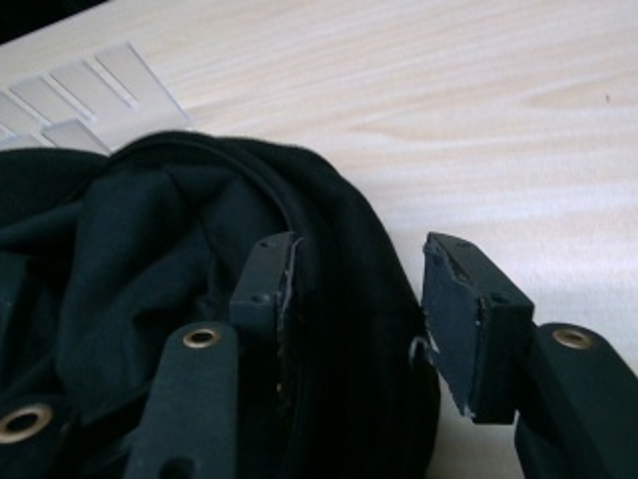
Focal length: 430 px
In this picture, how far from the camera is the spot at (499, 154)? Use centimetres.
Roughly 19.0 centimetres.
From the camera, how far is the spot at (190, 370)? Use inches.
2.4 inches.
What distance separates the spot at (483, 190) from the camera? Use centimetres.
Approximately 18.3 centimetres.
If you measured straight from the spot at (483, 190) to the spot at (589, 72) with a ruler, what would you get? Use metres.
My estimate is 0.079 metres.
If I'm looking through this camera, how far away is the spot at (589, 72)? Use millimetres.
It's about 196 millimetres away.
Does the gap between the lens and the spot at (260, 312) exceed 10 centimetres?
Nope
